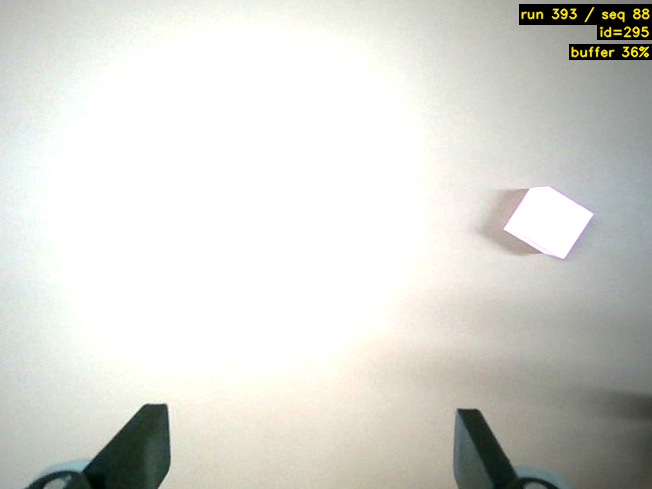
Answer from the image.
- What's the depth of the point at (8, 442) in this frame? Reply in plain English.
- The camera sees the point at (8, 442) at a depth of 686 millimeters.
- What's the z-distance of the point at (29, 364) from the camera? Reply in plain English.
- The point at (29, 364) is at a depth of 676 millimeters.
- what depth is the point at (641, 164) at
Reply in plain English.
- The picture puts the point at (641, 164) at a depth of 582 millimeters.
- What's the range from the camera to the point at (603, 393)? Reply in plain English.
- The distance from the camera to the point at (603, 393) is 602 millimeters.
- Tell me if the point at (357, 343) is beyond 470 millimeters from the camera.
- yes
